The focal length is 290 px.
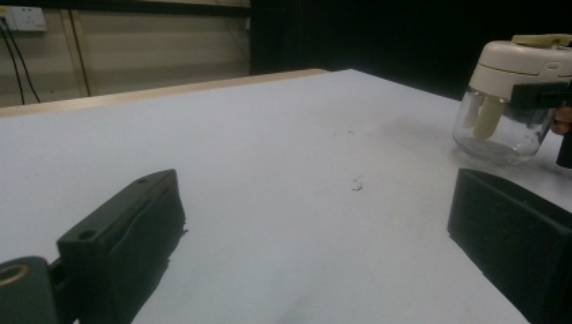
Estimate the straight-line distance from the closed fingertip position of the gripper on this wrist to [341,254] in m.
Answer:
0.112

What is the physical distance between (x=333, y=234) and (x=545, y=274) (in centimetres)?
16.6

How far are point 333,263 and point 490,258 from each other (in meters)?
0.132

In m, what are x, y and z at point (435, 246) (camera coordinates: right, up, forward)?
(0.114, -0.064, 0.223)

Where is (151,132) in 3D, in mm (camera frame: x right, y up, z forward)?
(-148, 32, 322)

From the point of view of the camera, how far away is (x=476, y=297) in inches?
7.35

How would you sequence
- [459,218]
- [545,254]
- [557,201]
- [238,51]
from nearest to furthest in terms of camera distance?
[545,254], [459,218], [557,201], [238,51]

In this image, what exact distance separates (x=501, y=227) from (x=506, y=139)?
294mm

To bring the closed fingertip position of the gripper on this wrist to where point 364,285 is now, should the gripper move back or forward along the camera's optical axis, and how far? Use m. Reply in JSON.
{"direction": "forward", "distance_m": 0.071}

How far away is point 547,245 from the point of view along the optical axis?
0.060m

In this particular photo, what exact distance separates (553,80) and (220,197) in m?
0.318

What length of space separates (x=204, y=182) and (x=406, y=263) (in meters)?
0.173

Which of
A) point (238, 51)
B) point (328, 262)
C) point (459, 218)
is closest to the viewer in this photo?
point (459, 218)

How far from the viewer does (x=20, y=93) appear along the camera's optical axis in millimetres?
1158

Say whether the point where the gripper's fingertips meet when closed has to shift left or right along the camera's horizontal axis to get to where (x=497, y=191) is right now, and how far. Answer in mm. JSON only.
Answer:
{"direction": "right", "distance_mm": 43}

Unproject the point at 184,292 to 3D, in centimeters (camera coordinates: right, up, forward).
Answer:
(-5.8, -7.4, 16.6)

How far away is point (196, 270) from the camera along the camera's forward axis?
18.0 cm

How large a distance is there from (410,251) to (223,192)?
154 millimetres

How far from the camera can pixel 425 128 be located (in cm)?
43.2

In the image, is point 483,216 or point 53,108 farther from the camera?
point 53,108

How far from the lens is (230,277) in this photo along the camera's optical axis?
0.178m

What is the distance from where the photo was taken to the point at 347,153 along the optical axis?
13.24 inches

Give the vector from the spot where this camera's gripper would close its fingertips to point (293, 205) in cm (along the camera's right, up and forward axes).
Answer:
(-0.3, -2.9, 13.1)

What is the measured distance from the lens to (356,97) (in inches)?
20.46

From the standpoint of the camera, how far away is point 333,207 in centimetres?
25.0

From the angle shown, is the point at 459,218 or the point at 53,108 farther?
the point at 53,108
